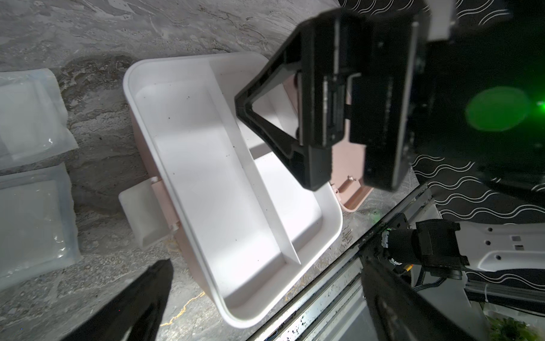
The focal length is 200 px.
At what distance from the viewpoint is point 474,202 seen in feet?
1.871

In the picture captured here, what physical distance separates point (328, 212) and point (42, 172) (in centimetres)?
31.3

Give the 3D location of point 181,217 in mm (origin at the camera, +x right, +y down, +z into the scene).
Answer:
(-66, 32, 147)

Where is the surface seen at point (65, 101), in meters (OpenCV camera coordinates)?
(-0.246, -0.076, 0.230)

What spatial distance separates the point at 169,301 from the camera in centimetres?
24.0

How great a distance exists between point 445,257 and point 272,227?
1.099 feet

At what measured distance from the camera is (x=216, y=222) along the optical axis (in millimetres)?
191

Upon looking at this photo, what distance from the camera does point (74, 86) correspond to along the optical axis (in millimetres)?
237

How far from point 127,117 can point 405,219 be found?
2.029 ft

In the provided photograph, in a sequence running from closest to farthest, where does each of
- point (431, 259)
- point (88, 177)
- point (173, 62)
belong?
1. point (173, 62)
2. point (88, 177)
3. point (431, 259)

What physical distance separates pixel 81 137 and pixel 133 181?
74 millimetres

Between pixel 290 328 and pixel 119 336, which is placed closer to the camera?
pixel 119 336

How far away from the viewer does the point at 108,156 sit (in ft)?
0.786

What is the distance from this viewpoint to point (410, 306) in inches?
2.95

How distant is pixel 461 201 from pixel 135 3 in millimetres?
873

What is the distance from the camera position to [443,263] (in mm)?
359

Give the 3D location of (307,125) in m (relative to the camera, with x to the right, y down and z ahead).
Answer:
(0.020, -0.024, 0.114)

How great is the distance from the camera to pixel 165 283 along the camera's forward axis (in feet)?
0.309

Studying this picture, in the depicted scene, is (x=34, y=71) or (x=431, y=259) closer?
(x=34, y=71)

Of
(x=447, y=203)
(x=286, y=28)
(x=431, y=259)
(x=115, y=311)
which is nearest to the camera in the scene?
(x=115, y=311)

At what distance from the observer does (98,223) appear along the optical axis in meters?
0.223

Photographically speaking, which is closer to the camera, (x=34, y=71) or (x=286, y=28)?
(x=34, y=71)

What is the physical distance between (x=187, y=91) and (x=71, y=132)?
0.141m
